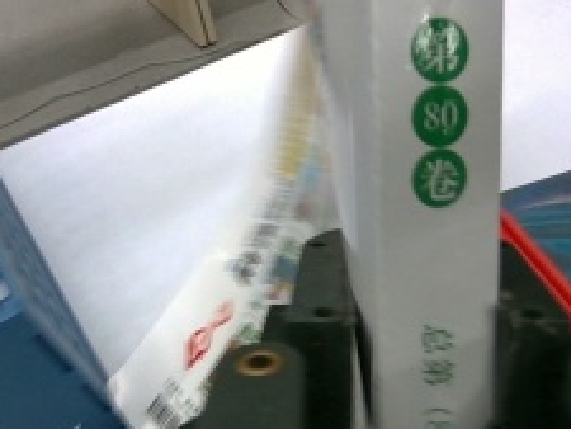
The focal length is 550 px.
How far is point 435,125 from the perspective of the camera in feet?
0.251

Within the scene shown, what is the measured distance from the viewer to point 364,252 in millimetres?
85

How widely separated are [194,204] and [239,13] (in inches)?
67.65

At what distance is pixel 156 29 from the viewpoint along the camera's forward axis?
6.315 feet

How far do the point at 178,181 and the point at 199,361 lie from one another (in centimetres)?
12.9

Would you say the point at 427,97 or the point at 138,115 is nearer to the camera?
the point at 427,97

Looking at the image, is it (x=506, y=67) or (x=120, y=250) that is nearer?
(x=120, y=250)

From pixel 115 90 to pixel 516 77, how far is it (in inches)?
58.58

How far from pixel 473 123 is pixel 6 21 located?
232.2cm

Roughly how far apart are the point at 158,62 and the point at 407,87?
179.6 centimetres

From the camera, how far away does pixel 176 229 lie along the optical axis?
1.058 ft

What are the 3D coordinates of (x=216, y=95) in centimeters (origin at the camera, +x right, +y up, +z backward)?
(-4.7, 8.5, -41.0)

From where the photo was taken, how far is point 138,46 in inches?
72.84

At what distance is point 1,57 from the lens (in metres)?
1.900

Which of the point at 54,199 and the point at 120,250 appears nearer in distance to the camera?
the point at 120,250

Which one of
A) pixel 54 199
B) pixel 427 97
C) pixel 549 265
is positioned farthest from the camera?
pixel 54 199

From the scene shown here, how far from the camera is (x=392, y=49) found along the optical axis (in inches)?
2.97

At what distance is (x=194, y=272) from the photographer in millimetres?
297

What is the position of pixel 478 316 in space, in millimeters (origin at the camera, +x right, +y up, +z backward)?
(28, -15, -78)

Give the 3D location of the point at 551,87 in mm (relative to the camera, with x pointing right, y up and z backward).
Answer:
(187, 90, -368)

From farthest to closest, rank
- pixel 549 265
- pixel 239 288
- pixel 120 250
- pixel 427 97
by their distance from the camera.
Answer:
pixel 120 250
pixel 239 288
pixel 549 265
pixel 427 97

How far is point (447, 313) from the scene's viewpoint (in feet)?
0.256

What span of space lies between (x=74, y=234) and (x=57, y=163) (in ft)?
0.227
